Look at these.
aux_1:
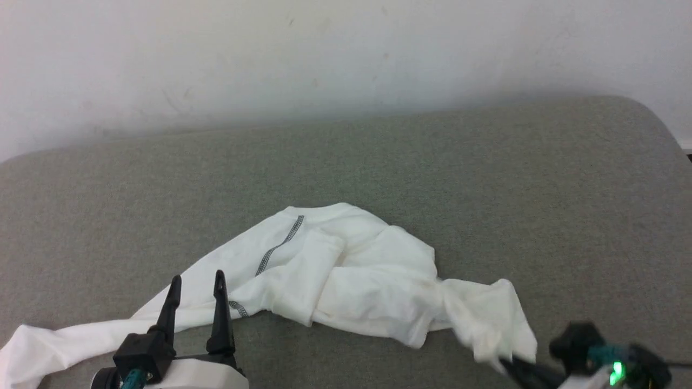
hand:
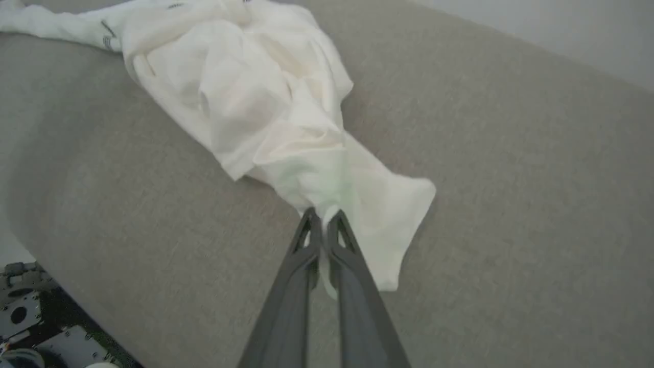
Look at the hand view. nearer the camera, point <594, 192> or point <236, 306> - point <236, 306>
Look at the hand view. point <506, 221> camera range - 0.167 m
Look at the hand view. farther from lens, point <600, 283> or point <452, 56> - point <452, 56>
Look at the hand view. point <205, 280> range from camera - 0.159 m
